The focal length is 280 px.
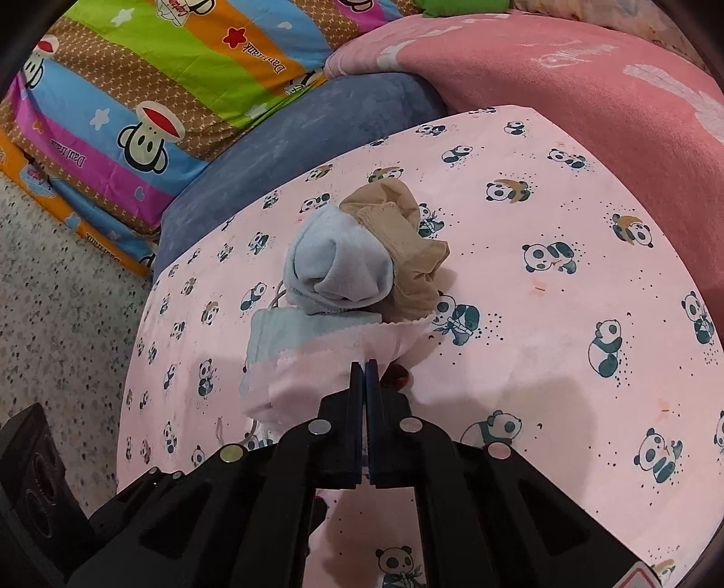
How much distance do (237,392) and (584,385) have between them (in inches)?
8.99

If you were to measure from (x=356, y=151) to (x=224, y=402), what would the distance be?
0.294m

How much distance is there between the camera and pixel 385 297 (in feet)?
0.481

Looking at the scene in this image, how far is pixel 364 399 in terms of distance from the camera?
0.325ft

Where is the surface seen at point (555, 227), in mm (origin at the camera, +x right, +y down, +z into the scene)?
(125, -50, 147)

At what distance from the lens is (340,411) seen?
0.294ft

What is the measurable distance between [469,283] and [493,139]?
0.165 metres

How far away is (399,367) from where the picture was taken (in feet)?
0.492

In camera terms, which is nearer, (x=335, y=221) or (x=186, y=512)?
(x=186, y=512)

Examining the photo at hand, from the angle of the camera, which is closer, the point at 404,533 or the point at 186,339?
the point at 404,533

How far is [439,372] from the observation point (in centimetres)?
14.2

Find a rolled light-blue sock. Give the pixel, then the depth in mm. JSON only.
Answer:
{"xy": [335, 267], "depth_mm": 114}

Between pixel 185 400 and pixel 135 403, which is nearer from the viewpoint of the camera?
pixel 185 400

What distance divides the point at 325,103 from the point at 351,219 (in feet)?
1.837

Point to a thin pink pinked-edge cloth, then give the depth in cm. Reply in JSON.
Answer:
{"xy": [316, 367], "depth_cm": 13.9}

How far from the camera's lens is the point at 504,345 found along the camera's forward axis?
0.133 meters

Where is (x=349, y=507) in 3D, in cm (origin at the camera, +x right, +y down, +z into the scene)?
(-0.8, 11.0, 12.3)

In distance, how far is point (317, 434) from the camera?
74mm

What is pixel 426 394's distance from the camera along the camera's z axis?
139mm
